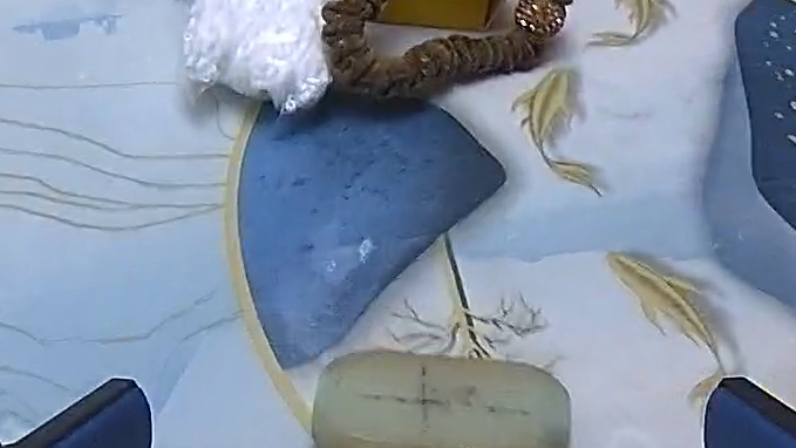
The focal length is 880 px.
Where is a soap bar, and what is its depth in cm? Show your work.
Position in the image: (443, 416)
Endpoints: (310, 409), (571, 429)
Size in the image = sqrt((571 - 310)^2 + (429 - 409)^2) = 262 px
Physical size ≈ 5.3 cm
Depth = focal length * physical size / size in the image = 880 * 5.3 / 262 = 17.8 cm
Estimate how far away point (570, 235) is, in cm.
22.5
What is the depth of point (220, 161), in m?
0.23
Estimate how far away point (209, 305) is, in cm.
19.9
